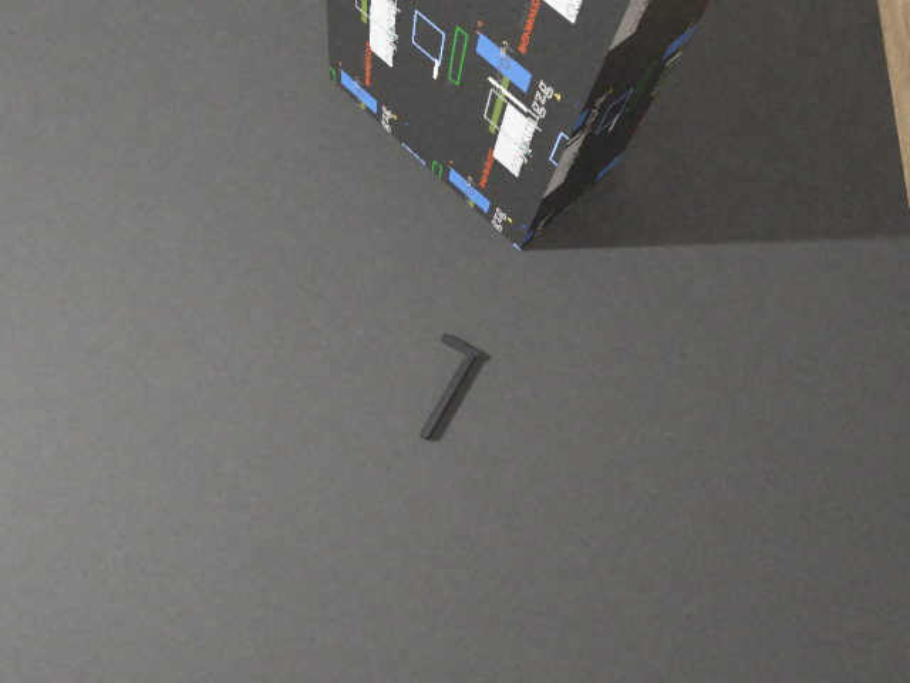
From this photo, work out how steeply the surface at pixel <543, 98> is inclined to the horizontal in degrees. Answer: 90°
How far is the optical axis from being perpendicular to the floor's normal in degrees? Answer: 65°
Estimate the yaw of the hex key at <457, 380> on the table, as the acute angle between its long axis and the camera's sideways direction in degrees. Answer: 62°
